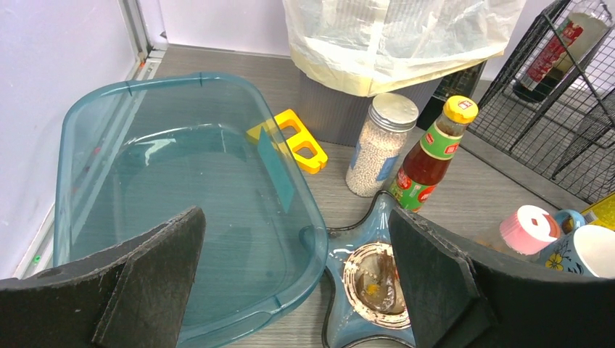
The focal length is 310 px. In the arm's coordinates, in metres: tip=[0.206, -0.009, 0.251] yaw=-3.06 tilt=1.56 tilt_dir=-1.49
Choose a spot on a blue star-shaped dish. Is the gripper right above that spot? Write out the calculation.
Blue star-shaped dish: pixel (357, 324)
Going straight down, the gripper lands at: (280, 312)
Error right in the image: about 0.088 m
Error up in the image: about 0.010 m (measured in the arm's xy plane; from this camera angle, the point appears below the landing spot)
Image right, in the arm's axes = (cos(yaw), sin(yaw)) = (cos(-3.06), sin(-3.06)) = (-0.997, -0.082)
Image up, in the arm's axes = (-sin(yaw), cos(yaw)) = (0.082, -0.997)
Move = error right * image right + error up * image up = 0.088 * (-0.997, -0.082) + 0.010 * (0.082, -0.997) = (-0.087, -0.017) m
Goal = tip + move = (0.206, -0.009) + (-0.087, -0.017) = (0.119, -0.026) m
Distance to move = sqrt((-0.087)^2 + (-0.017)^2) = 0.089 m
Lined up (within 0.02 m)? 0.089 >= 0.02, so no
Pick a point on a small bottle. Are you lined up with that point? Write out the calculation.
Small bottle: pixel (391, 117)
Going straight down, the gripper lands at: (280, 312)
Error right in the image: about 0.114 m
Error up in the image: about 0.197 m
Image right, in the arm's axes = (cos(yaw), sin(yaw)) = (cos(-3.06), sin(-3.06)) = (-0.997, -0.082)
Image up, in the arm's axes = (-sin(yaw), cos(yaw)) = (0.082, -0.997)
Move = error right * image right + error up * image up = 0.114 * (-0.997, -0.082) + 0.197 * (0.082, -0.997) = (-0.098, -0.206) m
Goal = tip + move = (0.206, -0.009) + (-0.098, -0.206) = (0.108, -0.215) m
Distance to move = sqrt((-0.098)^2 + (-0.206)^2) = 0.228 m
Lined up (within 0.02 m)? 0.228 >= 0.02, so no
